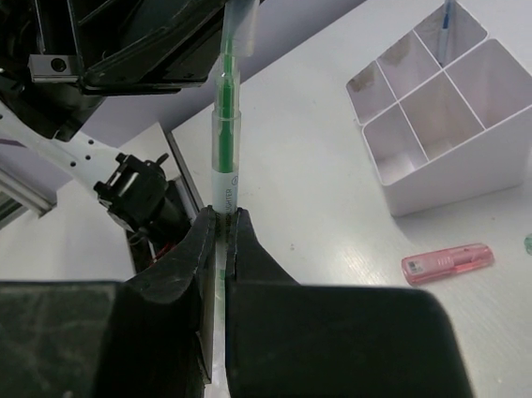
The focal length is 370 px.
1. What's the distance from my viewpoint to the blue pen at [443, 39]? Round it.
About 45cm
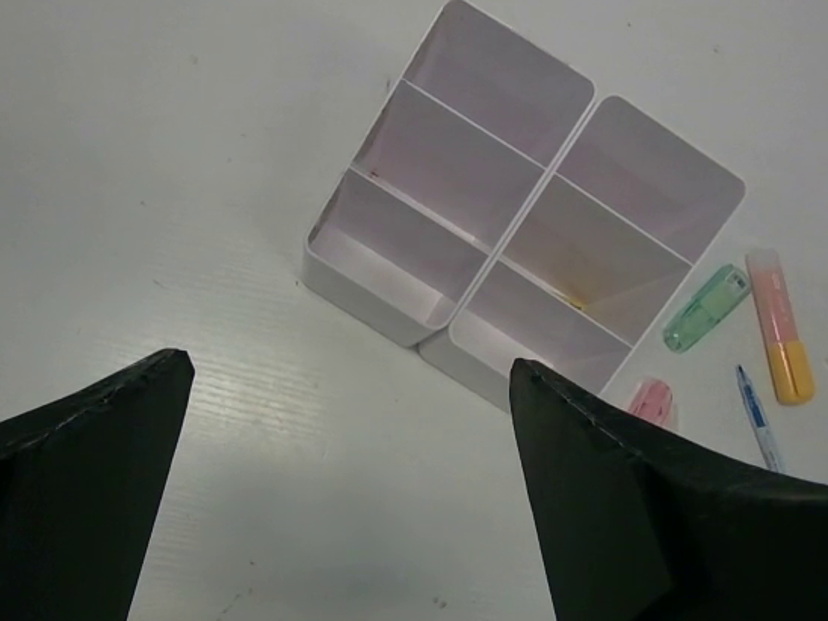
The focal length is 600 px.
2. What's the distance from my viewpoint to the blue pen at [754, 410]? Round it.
About 43cm
